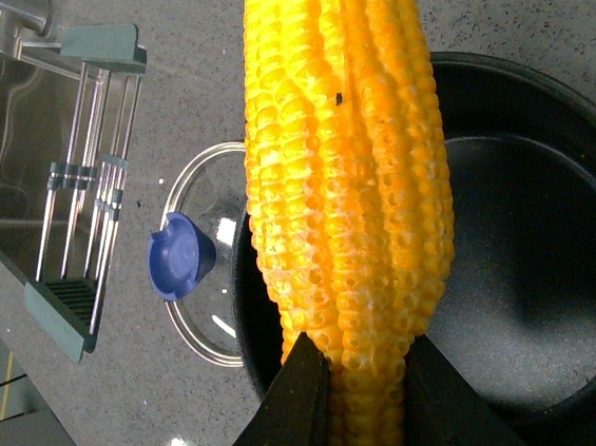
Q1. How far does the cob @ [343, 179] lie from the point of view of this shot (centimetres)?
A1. I'd estimate 8.0 centimetres.

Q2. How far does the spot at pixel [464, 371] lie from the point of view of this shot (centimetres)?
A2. I'd estimate 20.2 centimetres.

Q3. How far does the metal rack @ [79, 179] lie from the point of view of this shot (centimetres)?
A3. I'd estimate 54.7 centimetres.

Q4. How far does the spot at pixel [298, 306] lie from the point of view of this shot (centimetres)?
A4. I'd estimate 8.3 centimetres.

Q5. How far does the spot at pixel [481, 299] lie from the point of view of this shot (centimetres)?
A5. I'd estimate 20.0 centimetres.

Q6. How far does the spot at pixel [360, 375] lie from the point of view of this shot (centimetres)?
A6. I'd estimate 7.7 centimetres.

